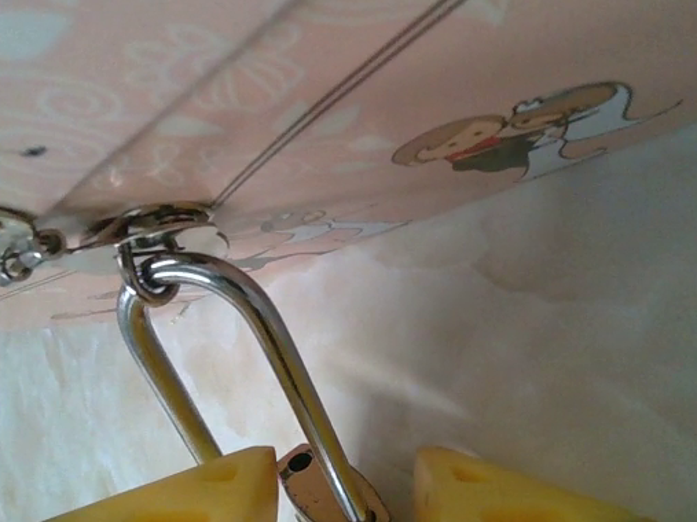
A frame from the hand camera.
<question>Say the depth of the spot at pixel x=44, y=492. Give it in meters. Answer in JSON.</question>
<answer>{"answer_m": 0.24}</answer>
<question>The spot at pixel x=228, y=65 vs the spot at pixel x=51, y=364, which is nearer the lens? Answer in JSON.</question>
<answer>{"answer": "spot at pixel x=228, y=65"}</answer>
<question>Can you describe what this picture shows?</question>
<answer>A close-up of a padlock with a long shackle hooked through the metal clasp of a pink box decorated with cartoon figures, with two yellow gripper fingers at the bottom edge and a pale marbled surface behind.</answer>
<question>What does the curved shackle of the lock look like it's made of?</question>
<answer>It looks like shiny, silvery metal.</answer>
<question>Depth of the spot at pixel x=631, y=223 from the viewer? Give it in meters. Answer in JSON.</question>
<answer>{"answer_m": 0.08}</answer>
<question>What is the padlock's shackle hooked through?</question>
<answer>The pink box's metal clasp</answer>
